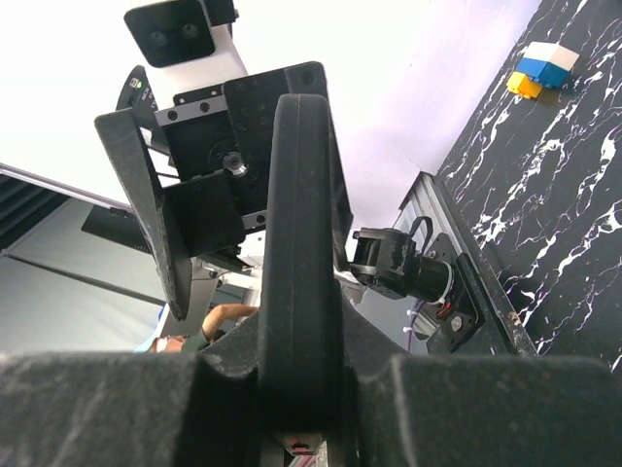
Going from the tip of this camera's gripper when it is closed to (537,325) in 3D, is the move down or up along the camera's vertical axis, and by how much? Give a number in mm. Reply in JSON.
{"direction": "down", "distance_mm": 67}

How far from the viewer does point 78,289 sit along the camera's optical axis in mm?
3074

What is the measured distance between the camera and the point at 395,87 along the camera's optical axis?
0.692 meters

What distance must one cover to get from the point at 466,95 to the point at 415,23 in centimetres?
15.6

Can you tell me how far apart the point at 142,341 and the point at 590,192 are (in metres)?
3.109

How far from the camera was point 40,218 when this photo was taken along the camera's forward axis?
3.436 metres

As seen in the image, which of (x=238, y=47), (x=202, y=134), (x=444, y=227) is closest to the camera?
(x=202, y=134)

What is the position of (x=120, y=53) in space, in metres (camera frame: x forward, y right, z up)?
(0.685, -0.346, 0.333)

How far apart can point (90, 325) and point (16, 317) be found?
20.30 inches

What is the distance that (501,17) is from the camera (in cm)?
61.8

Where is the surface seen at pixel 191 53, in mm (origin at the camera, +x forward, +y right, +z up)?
(224, -71, 108)

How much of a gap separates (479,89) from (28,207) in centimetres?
380.9

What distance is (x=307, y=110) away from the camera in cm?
8.8

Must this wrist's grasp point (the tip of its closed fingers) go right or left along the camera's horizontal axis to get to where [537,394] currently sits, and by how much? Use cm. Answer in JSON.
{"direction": "right", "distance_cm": 2.1}

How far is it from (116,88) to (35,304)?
2.919 metres

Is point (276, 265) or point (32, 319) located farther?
point (32, 319)

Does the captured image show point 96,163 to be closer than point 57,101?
No

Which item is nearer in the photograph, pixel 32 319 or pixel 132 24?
pixel 132 24

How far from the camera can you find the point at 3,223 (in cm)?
307.6

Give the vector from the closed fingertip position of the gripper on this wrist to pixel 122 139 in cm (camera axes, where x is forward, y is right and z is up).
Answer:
(5.8, -10.2, 7.3)

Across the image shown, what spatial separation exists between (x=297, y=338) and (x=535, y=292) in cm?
40.2

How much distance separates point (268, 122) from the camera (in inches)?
9.10

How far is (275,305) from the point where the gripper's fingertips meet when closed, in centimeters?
8.6

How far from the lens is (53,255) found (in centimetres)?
321.9

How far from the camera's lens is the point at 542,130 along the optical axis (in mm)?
463

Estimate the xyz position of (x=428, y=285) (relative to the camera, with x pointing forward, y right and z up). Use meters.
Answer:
(0.524, 0.160, -0.066)

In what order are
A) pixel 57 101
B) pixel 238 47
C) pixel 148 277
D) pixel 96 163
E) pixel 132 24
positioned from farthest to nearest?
1. pixel 148 277
2. pixel 96 163
3. pixel 57 101
4. pixel 238 47
5. pixel 132 24
